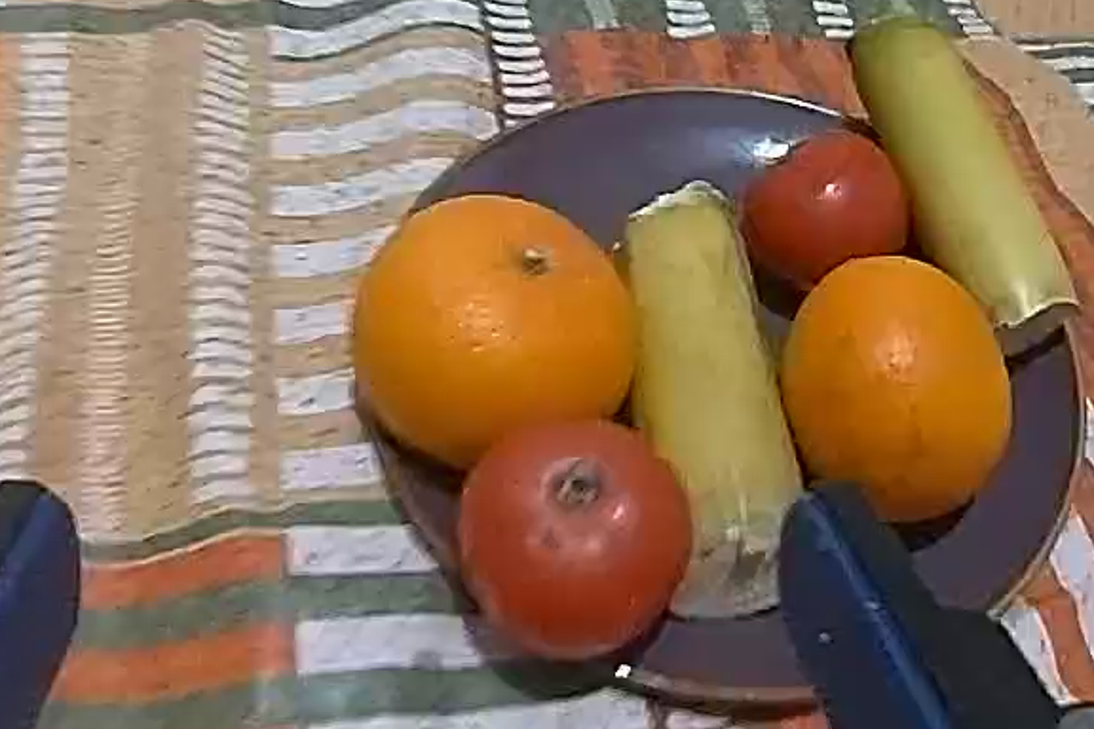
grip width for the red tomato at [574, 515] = 4.5 cm.
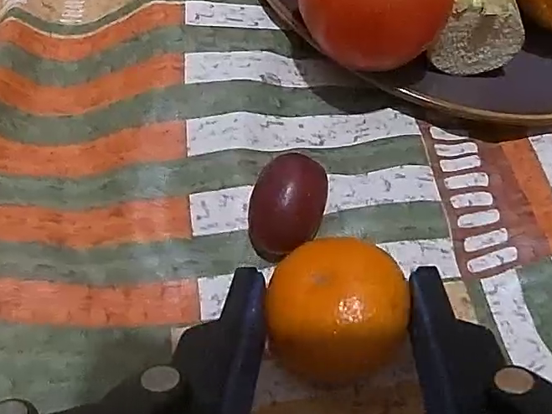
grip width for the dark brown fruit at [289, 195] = 1.9 cm.
